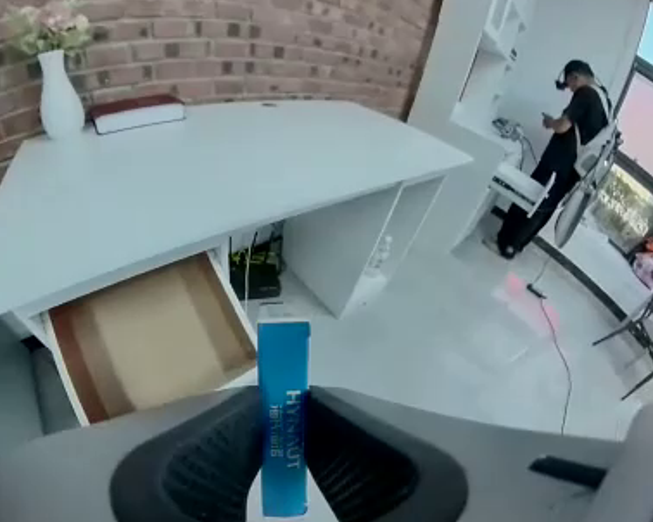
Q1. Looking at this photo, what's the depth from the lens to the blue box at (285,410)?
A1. Approximately 10.3 centimetres.

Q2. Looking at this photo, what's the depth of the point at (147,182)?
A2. Approximately 38.2 centimetres.

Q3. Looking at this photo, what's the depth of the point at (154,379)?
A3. Approximately 41.3 centimetres.

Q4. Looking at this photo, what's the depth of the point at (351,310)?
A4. Approximately 131.3 centimetres.

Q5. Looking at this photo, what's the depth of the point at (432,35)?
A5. Approximately 138.2 centimetres.

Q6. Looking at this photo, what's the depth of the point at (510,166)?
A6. Approximately 158.9 centimetres.

